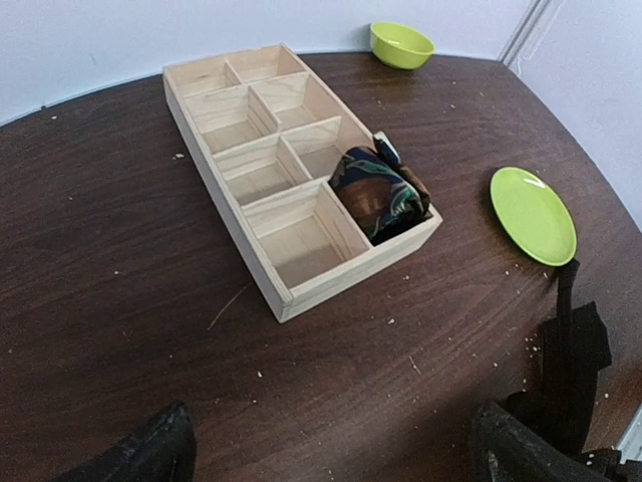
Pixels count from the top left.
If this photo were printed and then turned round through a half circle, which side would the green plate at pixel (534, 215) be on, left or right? left
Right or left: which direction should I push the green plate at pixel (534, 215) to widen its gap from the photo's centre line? right
